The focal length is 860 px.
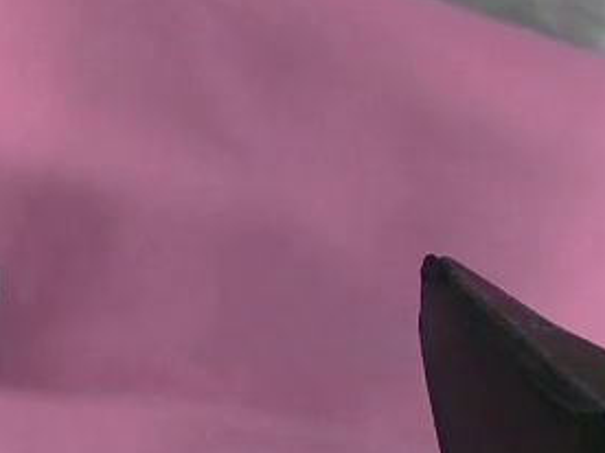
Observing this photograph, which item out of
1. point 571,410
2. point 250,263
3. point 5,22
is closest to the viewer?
point 571,410

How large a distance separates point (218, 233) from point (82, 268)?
1.18 inches

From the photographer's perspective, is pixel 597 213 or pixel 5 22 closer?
pixel 5 22

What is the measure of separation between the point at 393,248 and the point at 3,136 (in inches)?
3.44

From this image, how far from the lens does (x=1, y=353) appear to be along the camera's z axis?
183mm

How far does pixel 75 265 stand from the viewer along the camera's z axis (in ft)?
0.594

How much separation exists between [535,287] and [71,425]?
110 mm

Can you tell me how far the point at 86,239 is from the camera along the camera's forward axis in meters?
0.180

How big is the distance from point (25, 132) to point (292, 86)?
0.056 meters

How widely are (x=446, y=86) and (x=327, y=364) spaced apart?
68 millimetres

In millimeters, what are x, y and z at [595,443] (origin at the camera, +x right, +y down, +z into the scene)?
(26, 19, 80)

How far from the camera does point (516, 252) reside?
0.655ft

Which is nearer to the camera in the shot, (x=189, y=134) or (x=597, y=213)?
(x=189, y=134)

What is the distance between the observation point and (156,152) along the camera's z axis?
0.178 meters

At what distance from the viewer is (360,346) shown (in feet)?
0.653

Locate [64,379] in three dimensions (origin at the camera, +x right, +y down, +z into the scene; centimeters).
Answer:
(-5.2, 3.4, 18.8)

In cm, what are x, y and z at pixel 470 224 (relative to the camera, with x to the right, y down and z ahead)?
(3.7, -0.1, 19.6)

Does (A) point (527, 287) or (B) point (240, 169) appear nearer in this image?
(B) point (240, 169)

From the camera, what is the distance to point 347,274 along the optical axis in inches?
7.62

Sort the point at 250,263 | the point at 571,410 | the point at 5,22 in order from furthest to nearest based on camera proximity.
the point at 250,263, the point at 5,22, the point at 571,410

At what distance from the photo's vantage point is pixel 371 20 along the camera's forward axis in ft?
0.586

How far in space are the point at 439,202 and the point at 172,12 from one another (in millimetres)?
72

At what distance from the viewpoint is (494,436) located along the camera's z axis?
11.0 cm
